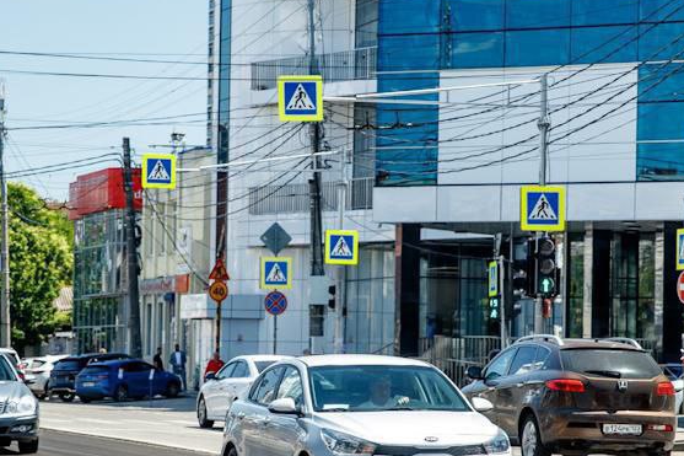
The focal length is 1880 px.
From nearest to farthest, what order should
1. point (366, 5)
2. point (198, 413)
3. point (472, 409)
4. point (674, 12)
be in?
point (472, 409), point (198, 413), point (674, 12), point (366, 5)

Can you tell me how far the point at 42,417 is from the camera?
43715 mm

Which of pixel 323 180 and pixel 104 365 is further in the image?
pixel 323 180

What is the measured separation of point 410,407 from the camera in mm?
16061

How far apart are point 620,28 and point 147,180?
16961 millimetres

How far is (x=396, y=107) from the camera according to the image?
64.4 meters

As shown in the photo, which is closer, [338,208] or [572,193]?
[572,193]

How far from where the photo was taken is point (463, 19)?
60482 mm

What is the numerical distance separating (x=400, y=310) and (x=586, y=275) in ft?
20.4

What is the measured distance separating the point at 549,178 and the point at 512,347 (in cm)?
3294

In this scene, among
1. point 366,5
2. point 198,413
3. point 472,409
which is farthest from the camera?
point 366,5

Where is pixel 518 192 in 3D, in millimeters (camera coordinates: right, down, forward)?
(5634, -1132, 60105)

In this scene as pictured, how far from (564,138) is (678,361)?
803 cm

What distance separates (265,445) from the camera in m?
16.6

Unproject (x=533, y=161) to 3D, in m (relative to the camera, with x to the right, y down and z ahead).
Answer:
(6.04, -2.09, 59.51)

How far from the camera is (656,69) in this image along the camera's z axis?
5777 centimetres

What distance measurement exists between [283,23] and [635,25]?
18.6 m

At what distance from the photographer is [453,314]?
66226 mm

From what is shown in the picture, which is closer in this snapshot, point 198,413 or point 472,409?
point 472,409

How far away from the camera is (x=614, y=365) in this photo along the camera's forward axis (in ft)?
80.7

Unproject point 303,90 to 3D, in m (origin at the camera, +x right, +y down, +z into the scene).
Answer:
(-0.80, -2.88, 39.51)

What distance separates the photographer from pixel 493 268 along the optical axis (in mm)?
42942

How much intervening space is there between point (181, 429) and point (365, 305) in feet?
113
